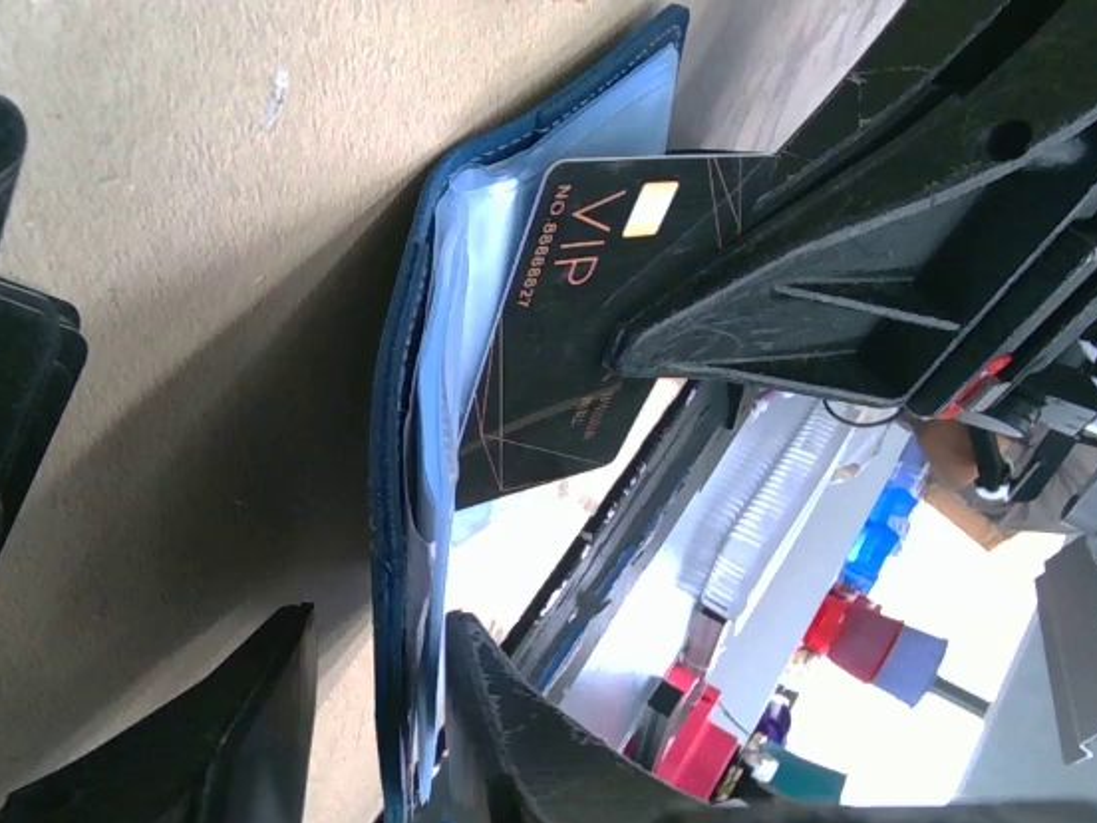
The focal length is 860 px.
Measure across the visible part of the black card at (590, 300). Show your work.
Real size ≈ 8.4 cm
Edges: (484, 499), (668, 156)
Size in the image = √((668 − 484)² + (499 − 156)²) = 389 px
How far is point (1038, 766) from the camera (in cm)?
255.0
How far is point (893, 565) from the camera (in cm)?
288.6
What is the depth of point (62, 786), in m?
0.07
